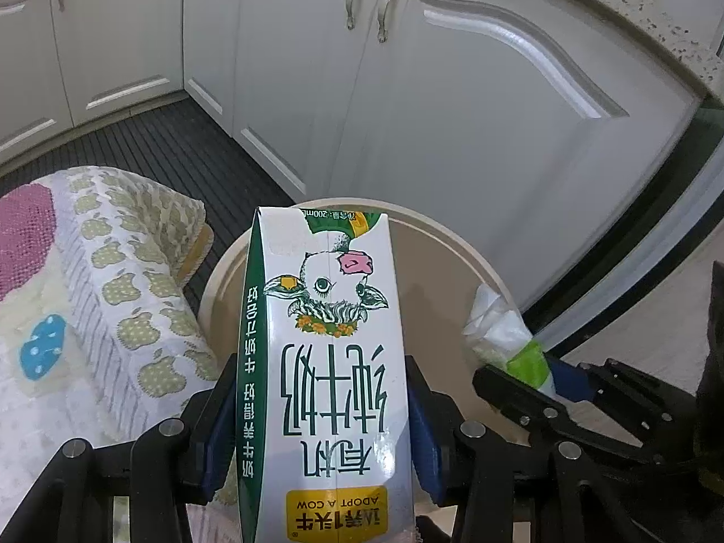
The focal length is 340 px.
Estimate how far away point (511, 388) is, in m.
0.139
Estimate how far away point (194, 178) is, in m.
0.914
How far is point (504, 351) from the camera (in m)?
0.149
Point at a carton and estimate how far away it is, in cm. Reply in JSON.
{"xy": [326, 391], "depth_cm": 8.9}
